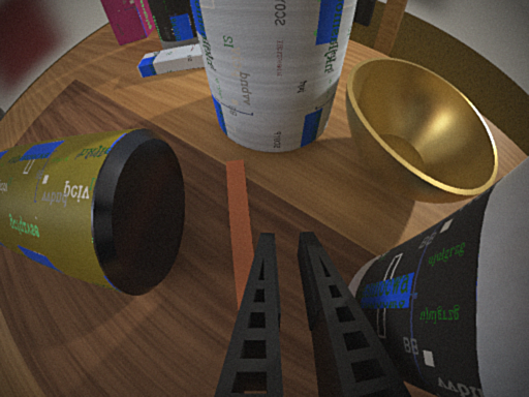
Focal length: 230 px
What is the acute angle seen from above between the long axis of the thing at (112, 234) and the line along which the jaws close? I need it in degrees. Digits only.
5

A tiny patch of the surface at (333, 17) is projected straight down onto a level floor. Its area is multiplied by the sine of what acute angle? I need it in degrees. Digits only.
0

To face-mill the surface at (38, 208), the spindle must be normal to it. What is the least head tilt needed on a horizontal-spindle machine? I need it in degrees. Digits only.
65

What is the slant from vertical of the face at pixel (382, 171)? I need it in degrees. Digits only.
21

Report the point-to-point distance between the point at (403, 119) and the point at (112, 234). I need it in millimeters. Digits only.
168

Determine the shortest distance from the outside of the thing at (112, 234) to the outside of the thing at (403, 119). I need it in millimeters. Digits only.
78

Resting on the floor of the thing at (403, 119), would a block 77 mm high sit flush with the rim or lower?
nope

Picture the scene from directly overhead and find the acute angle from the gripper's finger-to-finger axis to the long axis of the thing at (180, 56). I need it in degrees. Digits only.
0

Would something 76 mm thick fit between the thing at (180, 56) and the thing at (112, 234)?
yep

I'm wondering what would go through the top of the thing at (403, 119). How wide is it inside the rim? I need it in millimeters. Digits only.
87

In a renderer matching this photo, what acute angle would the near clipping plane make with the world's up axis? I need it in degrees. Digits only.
65

